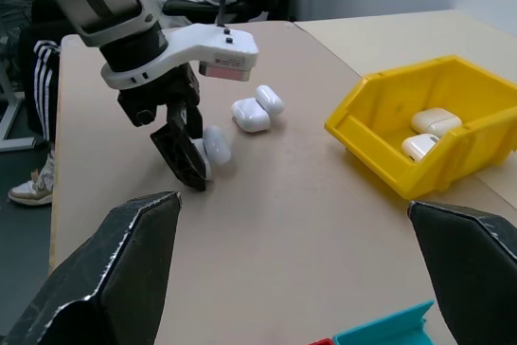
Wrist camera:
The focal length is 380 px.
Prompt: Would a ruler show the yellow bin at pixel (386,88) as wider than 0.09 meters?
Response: yes

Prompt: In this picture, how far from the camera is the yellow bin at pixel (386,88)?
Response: approximately 15 inches

